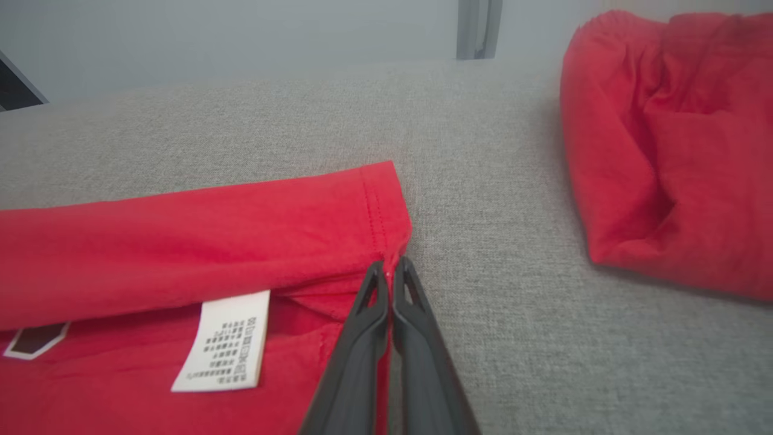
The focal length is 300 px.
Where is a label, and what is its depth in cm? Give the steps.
Position in the image: (223, 341)
Edges: (214, 391), (229, 297)
Apparent size = √((229 − 214)² + (391 − 297)²) = 95 px
Actual size ≈ 3.3 cm
Distance from the camera = focal length × actual size / apparent size = 300 × 3.3 / 95 = 10.4 cm
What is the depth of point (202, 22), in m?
0.510
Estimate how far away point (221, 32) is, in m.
0.520
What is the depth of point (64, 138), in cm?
24.9
